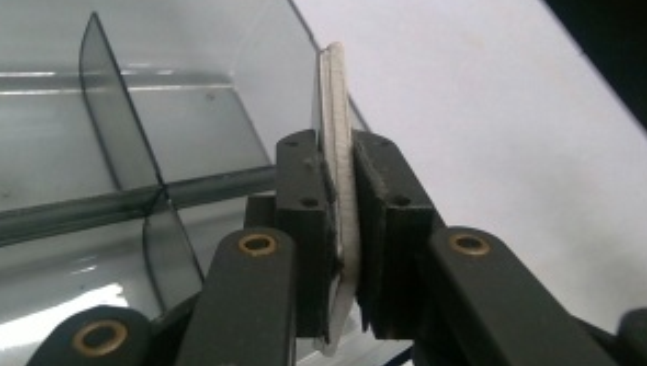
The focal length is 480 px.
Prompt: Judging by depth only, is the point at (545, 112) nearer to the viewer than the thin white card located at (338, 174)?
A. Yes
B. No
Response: B

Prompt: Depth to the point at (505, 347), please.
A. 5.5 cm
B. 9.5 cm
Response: A

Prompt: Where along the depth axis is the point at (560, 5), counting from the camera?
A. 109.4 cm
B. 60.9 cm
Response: A

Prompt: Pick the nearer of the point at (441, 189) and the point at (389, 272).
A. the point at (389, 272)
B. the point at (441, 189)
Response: A

